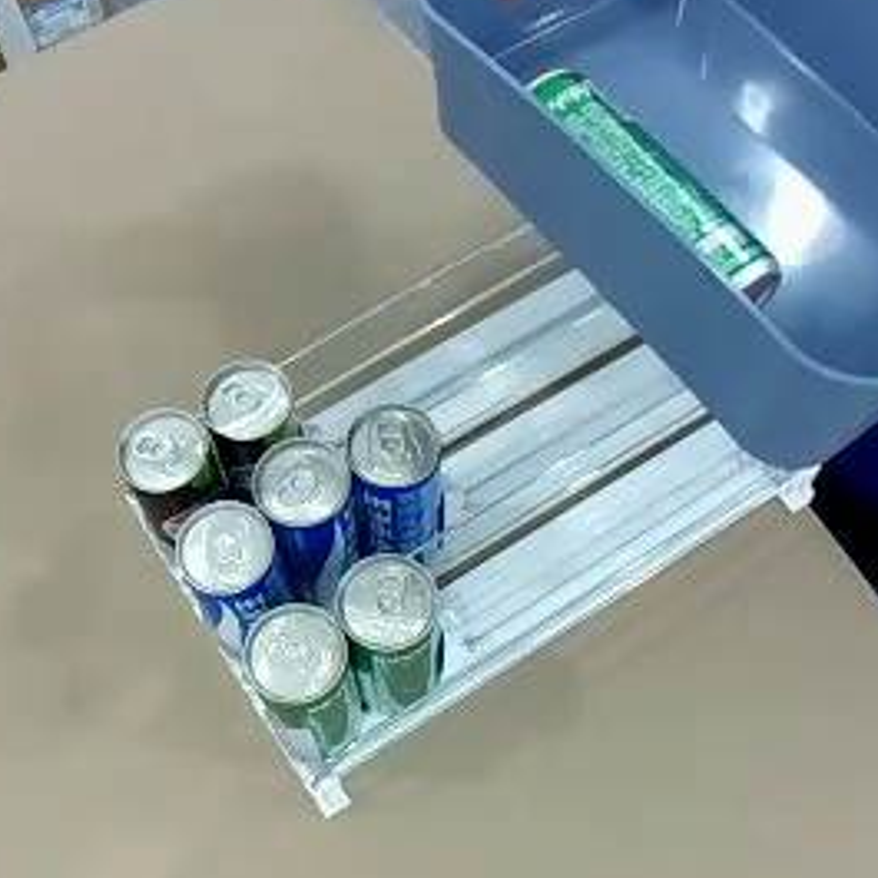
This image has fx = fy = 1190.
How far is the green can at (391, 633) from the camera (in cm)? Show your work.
True span ≈ 4.4 cm
Edges: (349, 639), (438, 628)
Span in pixels = √((438 - 349)² + (639 - 628)²) = 90 px
Depth = focal length · true span / span in pixels = 1190 · 4.4 / 90 = 58.2 cm
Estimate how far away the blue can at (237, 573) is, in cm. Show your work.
True span ≈ 6.3 cm
Edges: (205, 507), (258, 614)
Span in pixels = √((258 - 205)² + (614 - 507)²) = 119 px
Depth = focal length · true span / span in pixels = 1190 · 6.3 / 119 = 63.0 cm
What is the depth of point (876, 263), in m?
0.529
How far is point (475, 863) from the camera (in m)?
0.691
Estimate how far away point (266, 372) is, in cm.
66.2
